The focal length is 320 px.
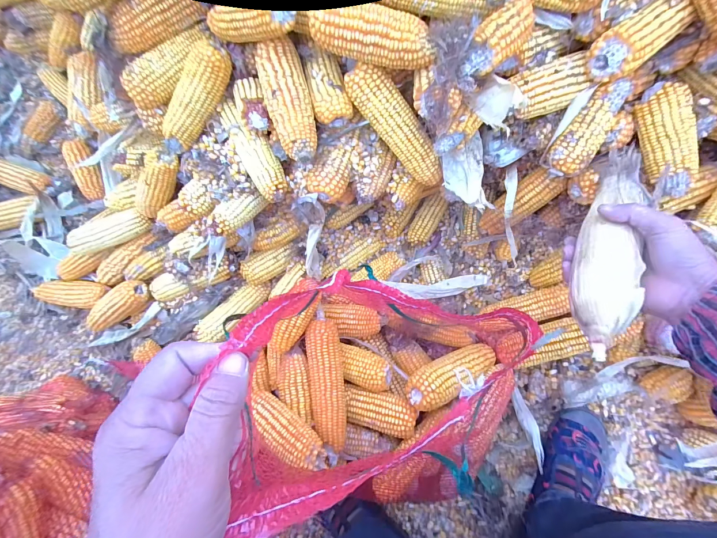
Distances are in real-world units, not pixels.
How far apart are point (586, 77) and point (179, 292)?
0.64 meters

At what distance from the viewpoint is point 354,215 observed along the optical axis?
0.55 metres

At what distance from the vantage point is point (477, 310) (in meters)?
0.56

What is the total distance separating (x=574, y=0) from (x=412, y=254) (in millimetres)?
377

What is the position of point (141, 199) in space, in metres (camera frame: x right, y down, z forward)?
(-0.321, -0.102, 0.479)

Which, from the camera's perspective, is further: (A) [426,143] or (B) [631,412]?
(B) [631,412]

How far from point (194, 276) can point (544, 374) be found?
595 millimetres

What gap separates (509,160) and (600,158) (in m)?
0.11

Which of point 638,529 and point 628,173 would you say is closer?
point 638,529

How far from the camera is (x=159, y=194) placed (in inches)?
18.71

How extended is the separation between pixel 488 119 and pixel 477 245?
0.24 meters

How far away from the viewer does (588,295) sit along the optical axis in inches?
11.86

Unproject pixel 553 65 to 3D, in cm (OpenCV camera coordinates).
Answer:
(21.8, -22.7, 36.2)

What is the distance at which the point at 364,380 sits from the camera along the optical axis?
0.48 m

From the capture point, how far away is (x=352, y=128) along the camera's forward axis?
1.323 ft

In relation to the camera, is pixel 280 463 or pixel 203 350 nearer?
pixel 203 350

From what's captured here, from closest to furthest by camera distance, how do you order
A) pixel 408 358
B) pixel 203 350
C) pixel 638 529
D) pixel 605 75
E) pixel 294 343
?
pixel 203 350
pixel 638 529
pixel 605 75
pixel 294 343
pixel 408 358

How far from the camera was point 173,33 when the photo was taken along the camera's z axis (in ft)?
1.26

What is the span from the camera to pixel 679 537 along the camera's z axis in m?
0.22

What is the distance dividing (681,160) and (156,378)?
0.54m

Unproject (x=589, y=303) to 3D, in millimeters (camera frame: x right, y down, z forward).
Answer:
(214, 32, 299)

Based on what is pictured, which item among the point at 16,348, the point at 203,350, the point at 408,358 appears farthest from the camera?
the point at 16,348

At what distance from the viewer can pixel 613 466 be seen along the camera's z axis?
0.49 metres
